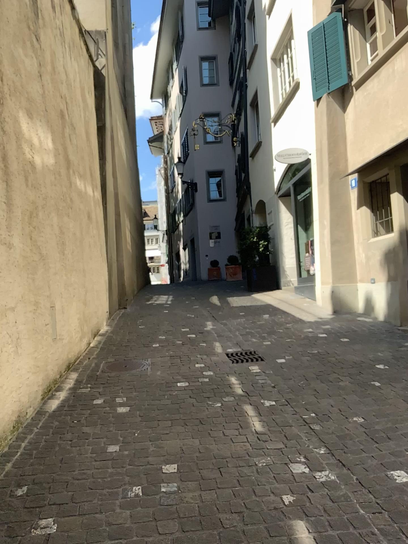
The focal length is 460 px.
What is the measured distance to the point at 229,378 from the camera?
4.32 meters

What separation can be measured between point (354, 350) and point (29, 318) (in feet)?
11.0

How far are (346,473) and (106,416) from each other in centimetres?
174

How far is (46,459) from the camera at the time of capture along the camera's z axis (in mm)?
2758

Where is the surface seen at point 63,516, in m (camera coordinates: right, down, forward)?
(-0.68, 1.18, 2.19)

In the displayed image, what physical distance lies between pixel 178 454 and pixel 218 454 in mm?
246

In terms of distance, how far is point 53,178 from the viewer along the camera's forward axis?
469 centimetres

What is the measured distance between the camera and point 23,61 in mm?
4109

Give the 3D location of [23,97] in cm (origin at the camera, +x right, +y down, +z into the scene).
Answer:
(-157, -149, 395)

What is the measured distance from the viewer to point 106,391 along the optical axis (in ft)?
13.0

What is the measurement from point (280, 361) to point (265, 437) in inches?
71.7

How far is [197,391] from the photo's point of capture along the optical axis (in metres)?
3.97

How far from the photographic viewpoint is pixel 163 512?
2211mm

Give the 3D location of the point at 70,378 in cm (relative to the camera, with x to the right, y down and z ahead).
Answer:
(-126, 101, 428)

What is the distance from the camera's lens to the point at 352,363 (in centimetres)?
454

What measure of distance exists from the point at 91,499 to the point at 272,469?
100 cm

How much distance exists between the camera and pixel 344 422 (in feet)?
10.6
